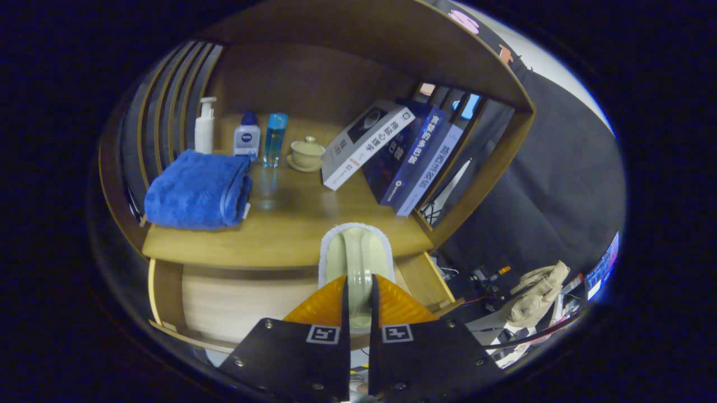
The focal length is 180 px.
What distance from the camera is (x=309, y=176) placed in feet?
1.345

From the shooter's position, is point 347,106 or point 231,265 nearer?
point 231,265

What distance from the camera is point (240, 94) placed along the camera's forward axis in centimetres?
27.0

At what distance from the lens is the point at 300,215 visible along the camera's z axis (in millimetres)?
306

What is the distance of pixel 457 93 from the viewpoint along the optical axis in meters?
0.298

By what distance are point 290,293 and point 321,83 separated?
53.0 cm

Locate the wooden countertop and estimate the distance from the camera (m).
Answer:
[291, 224], 0.283 m

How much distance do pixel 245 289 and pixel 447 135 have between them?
1.618 feet

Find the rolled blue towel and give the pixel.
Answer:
[195,190]

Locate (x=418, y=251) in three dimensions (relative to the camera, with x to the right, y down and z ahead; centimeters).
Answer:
(11.2, 9.6, 34.7)

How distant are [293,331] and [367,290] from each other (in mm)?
76

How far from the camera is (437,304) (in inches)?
12.50

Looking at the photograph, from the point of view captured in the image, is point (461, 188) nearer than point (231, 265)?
No

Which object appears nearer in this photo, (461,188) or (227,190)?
(227,190)

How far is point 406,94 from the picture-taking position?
419mm

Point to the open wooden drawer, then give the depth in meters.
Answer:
(235,305), 0.220 meters

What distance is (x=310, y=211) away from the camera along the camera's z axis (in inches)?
12.72

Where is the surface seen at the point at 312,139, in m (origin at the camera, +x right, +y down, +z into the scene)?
(-0.117, -0.186, 0.384)

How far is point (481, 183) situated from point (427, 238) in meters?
0.177

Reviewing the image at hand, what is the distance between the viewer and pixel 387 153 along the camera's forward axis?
15.75 inches
